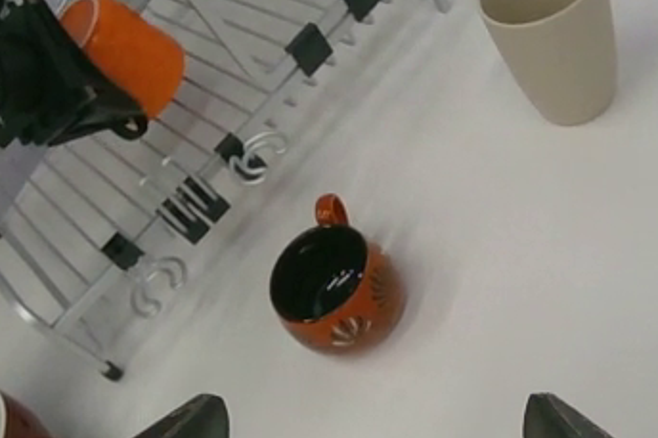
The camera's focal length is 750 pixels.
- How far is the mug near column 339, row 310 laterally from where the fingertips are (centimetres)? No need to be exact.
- 3 cm to the left
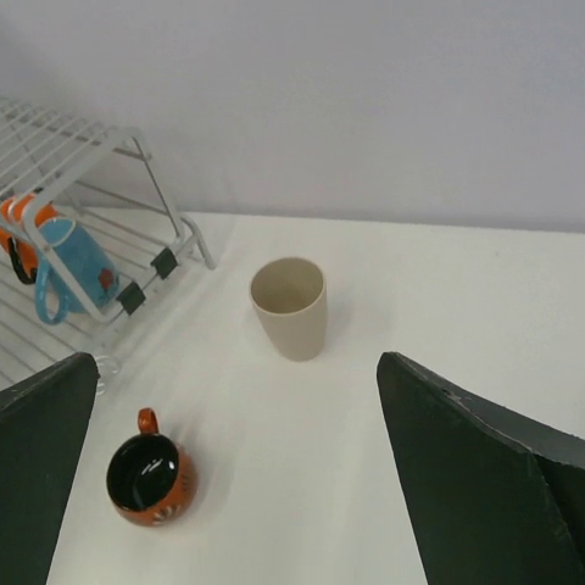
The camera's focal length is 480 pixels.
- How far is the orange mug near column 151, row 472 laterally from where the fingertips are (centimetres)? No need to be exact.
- 9 cm to the left
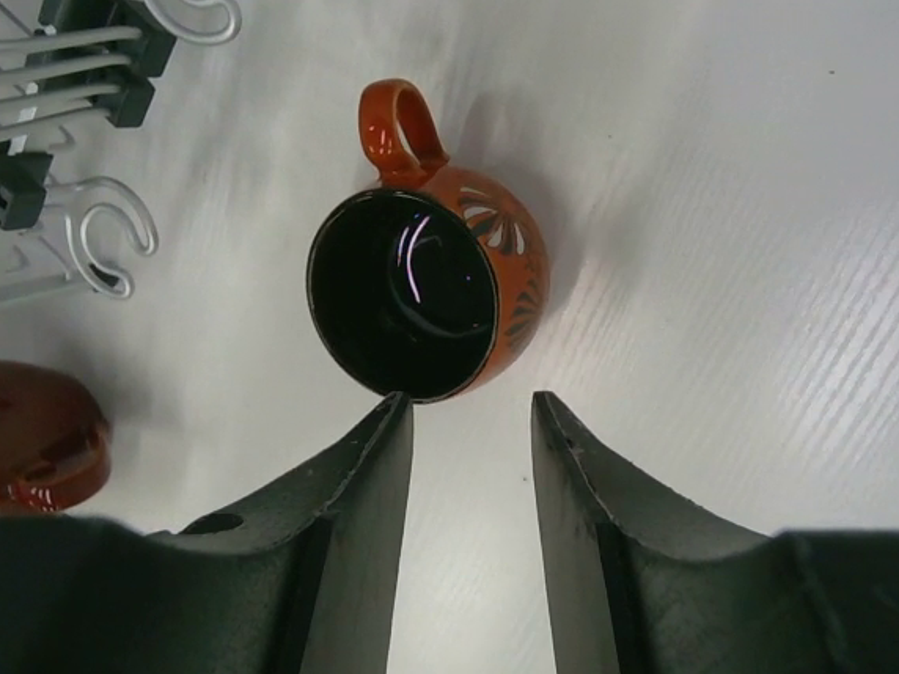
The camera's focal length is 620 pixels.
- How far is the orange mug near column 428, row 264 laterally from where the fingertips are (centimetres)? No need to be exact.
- 2 cm to the left
